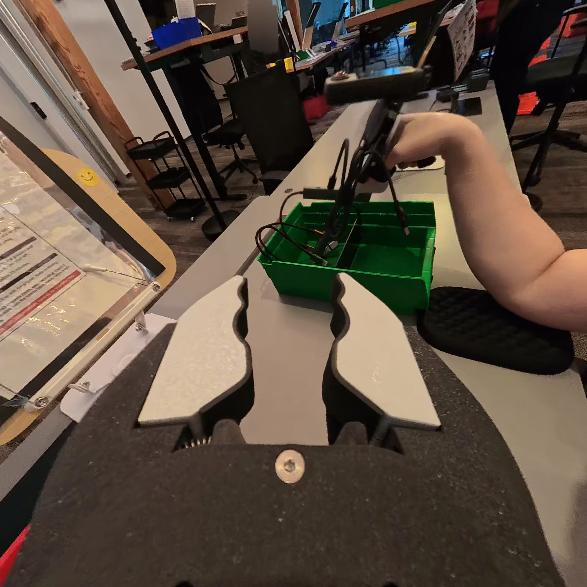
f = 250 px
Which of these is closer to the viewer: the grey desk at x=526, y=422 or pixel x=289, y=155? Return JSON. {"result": "grey desk at x=526, y=422"}
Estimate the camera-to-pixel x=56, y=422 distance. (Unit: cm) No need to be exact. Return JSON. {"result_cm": 43}
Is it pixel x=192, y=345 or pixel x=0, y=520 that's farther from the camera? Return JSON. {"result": "pixel x=0, y=520"}
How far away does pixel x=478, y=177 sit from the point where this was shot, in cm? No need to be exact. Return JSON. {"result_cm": 33}
